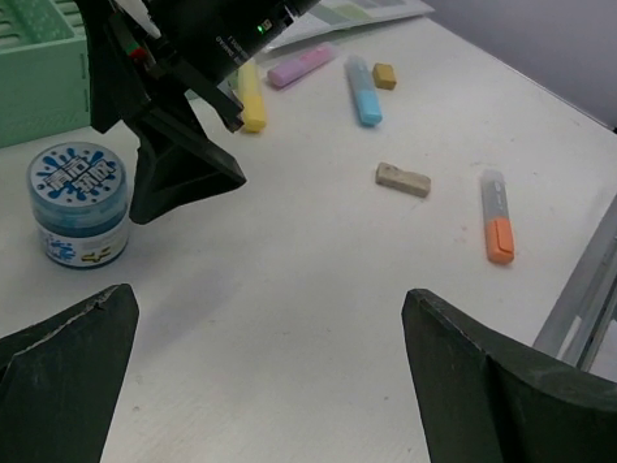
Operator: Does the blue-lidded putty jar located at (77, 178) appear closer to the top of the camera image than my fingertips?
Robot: Yes.
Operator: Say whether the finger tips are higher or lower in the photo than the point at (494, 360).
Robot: The finger tips are higher in the photo.
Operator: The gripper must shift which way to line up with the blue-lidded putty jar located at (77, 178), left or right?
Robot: My answer: left.
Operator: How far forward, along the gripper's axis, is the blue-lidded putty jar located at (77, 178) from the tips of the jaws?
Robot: Around 16.7cm to go.
